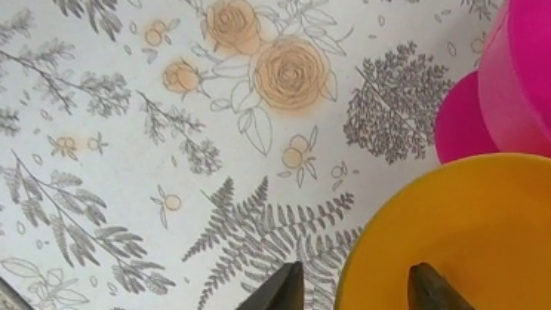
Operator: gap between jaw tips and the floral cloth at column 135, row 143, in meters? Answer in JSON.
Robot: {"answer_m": 0.200}
